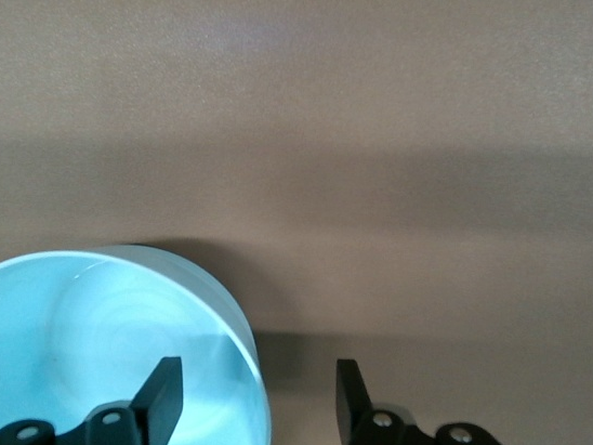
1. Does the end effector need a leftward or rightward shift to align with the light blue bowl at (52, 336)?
left
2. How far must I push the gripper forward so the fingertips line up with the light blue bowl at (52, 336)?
0.5 in
